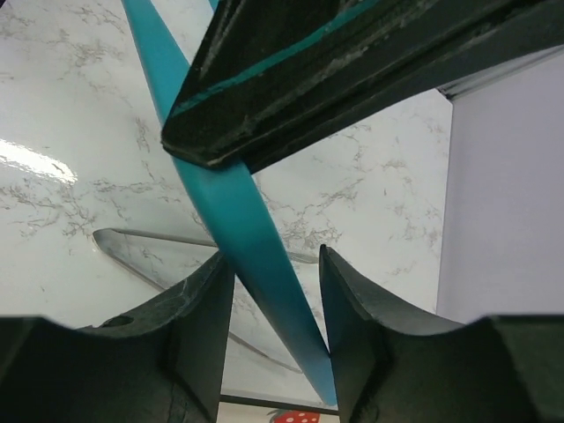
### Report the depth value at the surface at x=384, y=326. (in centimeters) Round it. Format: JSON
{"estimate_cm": 7}

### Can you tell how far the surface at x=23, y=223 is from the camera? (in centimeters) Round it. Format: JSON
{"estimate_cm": 30}

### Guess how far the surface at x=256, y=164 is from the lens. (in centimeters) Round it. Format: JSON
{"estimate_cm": 7}

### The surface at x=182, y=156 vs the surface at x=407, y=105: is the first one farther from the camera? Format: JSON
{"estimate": false}

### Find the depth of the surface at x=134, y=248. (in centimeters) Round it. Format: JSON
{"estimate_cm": 35}

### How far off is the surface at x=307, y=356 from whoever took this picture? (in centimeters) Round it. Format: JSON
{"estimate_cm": 12}

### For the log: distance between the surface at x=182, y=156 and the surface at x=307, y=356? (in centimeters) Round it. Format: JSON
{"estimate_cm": 9}

